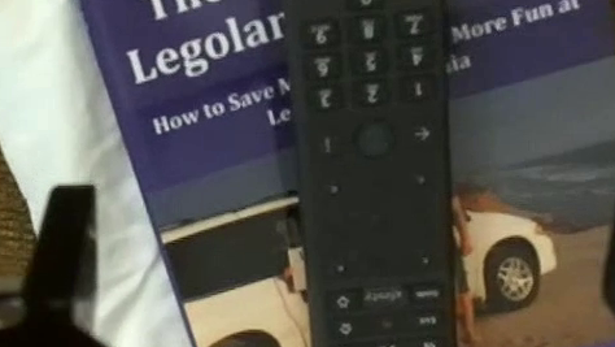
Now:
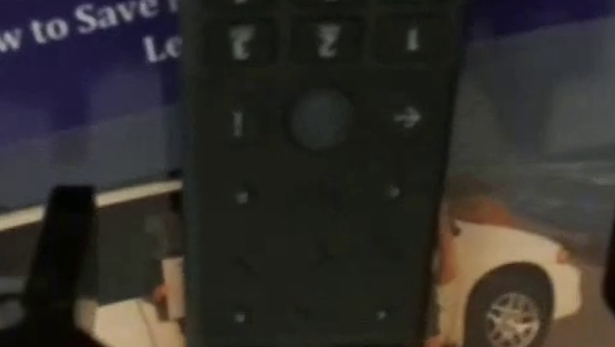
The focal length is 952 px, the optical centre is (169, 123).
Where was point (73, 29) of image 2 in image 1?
[227, 108]
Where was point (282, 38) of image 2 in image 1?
[347, 94]
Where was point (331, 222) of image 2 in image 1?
[387, 202]
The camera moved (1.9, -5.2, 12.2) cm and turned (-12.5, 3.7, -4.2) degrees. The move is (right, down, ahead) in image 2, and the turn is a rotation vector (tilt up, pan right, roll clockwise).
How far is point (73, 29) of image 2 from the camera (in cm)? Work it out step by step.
Match in image 1: (227, 108)
Lens distortion: small
Corrected for the turn = (227, 108) rotated by (12.5, -3.7, 4.2) degrees = (175, -101)
Disparity in y = -101 - 29 = -130 px
Pixels from centre = -101 - 123 = -224 px
Depth = (focal length × move down - pixels from centre × move ahead) / disparity = (952 × (-5.2) - (-224) × 12.2) / (-130) = (-4950.4 - (-2732.8)) / (-130) = -2217.6 / (-130) = 17.1 cm
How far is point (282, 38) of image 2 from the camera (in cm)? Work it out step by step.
Match in image 1: (347, 94)
Lens distortion: small
Corrected for the turn = (347, 94) rotated by (12.5, -3.7, 4.2) degrees = (298, -106)
Disparity in y = -106 - 38 = -144 px
Pixels from centre = -106 - 123 = -229 px
Depth = (focal length × move down - pixels from centre × move ahead) / disparity = (952 × (-5.2) - (-229) × 12.2) / (-144) = (-4950.4 - (-2793.8)) / (-144) = -2156.6 / (-144) = 15.0 cm
